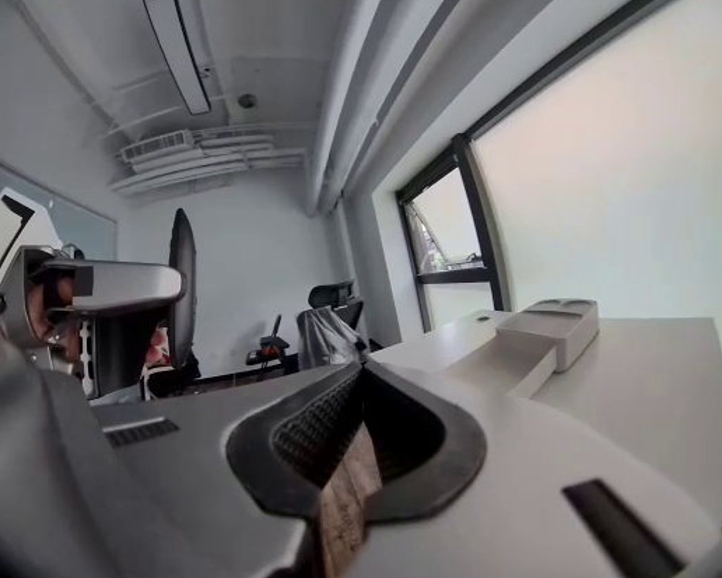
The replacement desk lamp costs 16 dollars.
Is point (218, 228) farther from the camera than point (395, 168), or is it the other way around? point (218, 228)
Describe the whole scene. A wide, curved view shows a mostly white room with exposed pipes on the ceiling and large dark-framed windows on the right. A pale tabletop runs along the window side, and part of a robot or gripper with silver and black parts is close to the camera. Near the back wall there is a dark chair with grey cloth draped by it.
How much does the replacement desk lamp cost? It costs 16 dollars.
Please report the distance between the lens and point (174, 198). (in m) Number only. 2.18
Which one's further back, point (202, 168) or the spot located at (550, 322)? point (202, 168)
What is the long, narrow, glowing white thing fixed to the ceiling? A ceiling light
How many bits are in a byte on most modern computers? Eight bits
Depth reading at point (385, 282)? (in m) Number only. 2.02
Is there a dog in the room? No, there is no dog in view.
